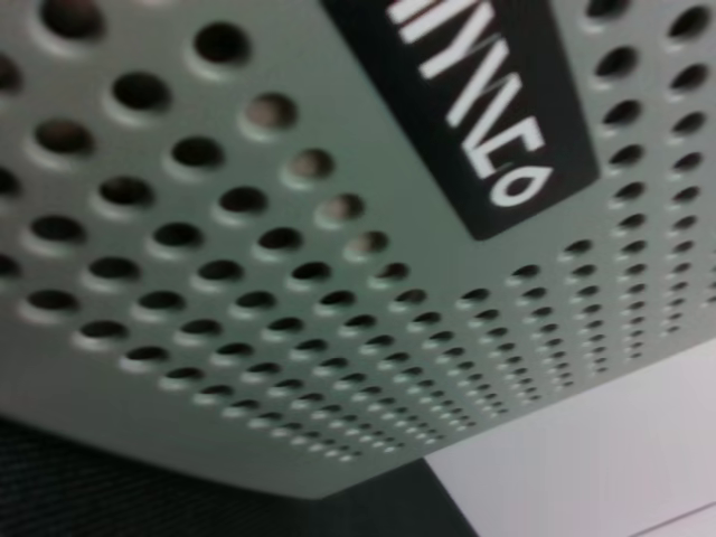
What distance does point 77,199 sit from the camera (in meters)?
0.08

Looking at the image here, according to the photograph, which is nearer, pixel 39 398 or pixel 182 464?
pixel 39 398

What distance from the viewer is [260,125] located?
81 mm

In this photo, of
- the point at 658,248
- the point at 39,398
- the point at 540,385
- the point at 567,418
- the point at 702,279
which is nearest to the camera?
the point at 39,398

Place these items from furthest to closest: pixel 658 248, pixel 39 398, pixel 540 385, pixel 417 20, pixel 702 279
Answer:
pixel 540 385, pixel 702 279, pixel 658 248, pixel 39 398, pixel 417 20

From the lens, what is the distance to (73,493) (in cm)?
13.6

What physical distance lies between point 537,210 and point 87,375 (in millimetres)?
77

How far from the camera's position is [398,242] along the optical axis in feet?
0.35

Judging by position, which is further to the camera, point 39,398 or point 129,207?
point 39,398

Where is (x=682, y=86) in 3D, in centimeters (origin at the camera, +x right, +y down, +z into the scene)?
(4.8, -2.7, 10.0)

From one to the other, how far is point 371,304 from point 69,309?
0.05m

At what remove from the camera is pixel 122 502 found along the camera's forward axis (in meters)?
0.15

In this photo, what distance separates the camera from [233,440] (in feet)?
0.48

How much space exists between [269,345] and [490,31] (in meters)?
0.06

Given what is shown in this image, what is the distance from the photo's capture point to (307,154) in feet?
0.29

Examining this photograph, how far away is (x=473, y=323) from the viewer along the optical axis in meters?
0.14

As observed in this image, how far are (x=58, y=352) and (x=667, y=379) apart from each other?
428 millimetres

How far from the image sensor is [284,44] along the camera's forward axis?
2.87 inches

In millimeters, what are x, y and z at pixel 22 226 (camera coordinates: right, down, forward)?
(-39, -5, 82)

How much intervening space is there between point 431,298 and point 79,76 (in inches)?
2.82

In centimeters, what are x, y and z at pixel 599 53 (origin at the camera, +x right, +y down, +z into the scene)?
(3.1, -2.8, 8.7)

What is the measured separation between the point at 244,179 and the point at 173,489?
105mm
